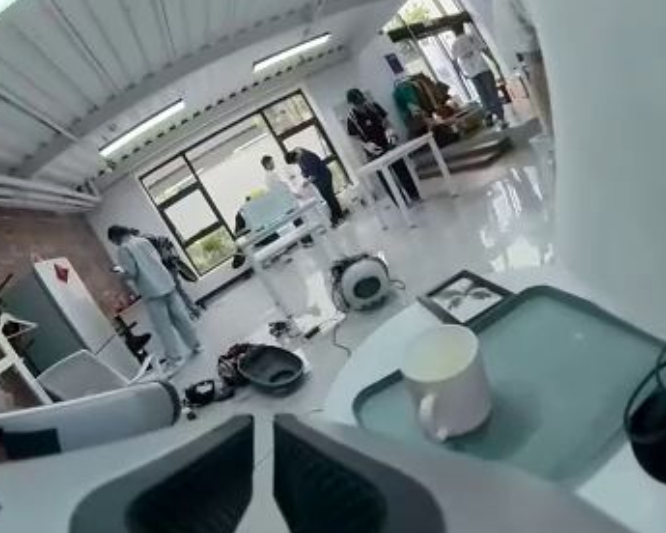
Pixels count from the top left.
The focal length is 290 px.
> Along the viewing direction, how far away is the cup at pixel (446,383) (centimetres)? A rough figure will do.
26
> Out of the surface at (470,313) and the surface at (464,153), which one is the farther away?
surface at (464,153)
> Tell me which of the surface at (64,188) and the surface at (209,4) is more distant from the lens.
surface at (64,188)
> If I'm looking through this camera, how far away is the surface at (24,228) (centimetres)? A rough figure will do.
207
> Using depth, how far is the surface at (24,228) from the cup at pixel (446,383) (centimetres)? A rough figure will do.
390
